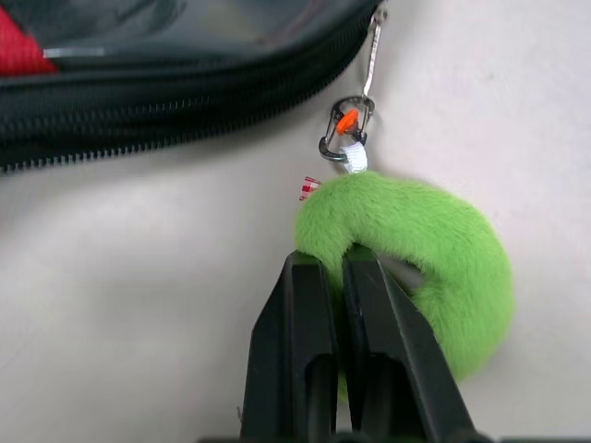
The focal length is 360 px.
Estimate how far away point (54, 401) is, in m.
0.098
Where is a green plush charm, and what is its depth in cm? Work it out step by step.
Pixel: (433, 268)
Edge pixels: (320, 185), (509, 326)
Size in pixels = sqrt((509 - 320)^2 + (326 - 185)^2) = 236 px
Physical size ≈ 6.0 cm
Depth = focal length * physical size / size in pixels = 360 * 6.0 / 236 = 9.2 cm
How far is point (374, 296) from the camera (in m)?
0.070
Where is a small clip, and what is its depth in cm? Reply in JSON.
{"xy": [345, 129], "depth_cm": 11.0}
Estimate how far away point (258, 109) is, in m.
0.107
